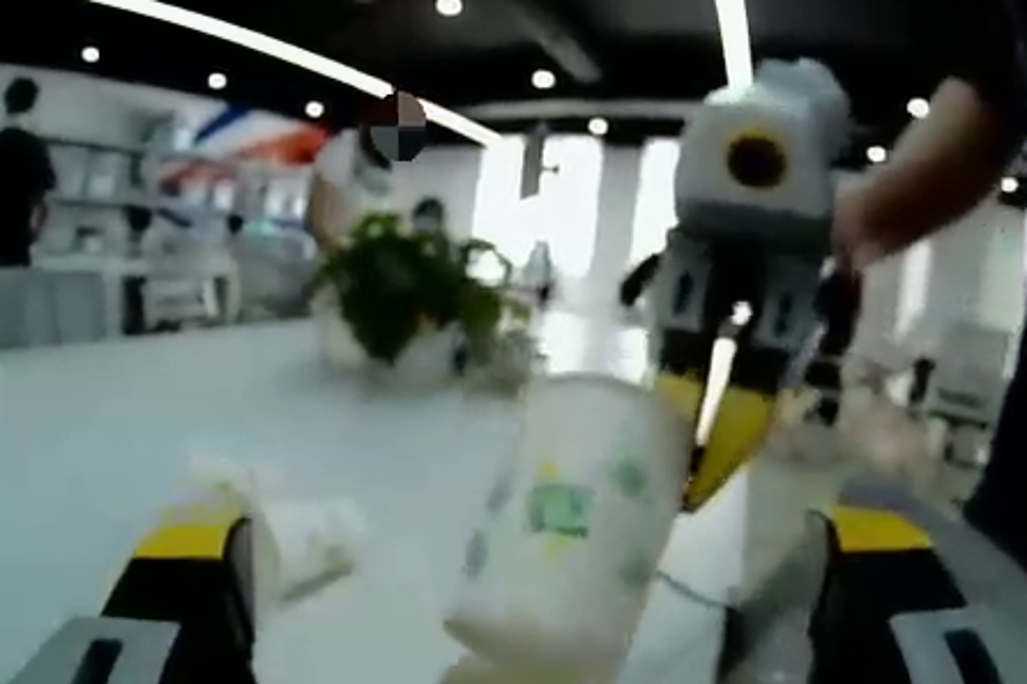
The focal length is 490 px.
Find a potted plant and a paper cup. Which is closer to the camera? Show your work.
Potted plant: at (404, 286), depth ~ 75.4 cm
Paper cup: at (563, 560), depth ~ 11.0 cm
Compare the depths: 11.0 < 75.4
Closer: paper cup
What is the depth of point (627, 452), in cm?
13.4
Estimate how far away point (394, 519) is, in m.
0.426
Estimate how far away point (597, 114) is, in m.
4.933
